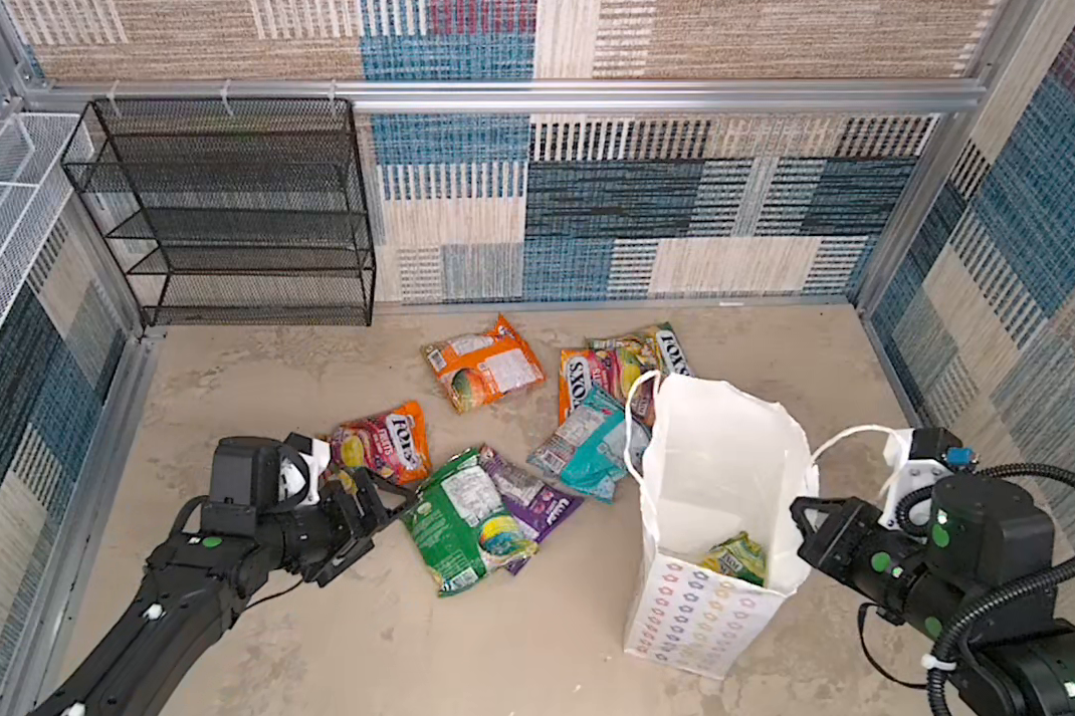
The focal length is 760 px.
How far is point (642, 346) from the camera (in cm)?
112.3
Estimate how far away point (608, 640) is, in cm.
88.3
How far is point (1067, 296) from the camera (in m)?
0.86
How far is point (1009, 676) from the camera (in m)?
0.46
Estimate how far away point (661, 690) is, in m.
0.86
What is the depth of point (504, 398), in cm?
111.5
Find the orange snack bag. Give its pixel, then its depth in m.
(480, 369), 1.117 m
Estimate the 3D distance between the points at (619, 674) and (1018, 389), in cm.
60.9
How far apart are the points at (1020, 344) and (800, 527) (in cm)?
49.1
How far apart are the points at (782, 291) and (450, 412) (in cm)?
61.6
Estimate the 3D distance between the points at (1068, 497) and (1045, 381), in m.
0.14
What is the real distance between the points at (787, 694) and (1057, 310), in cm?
53.9
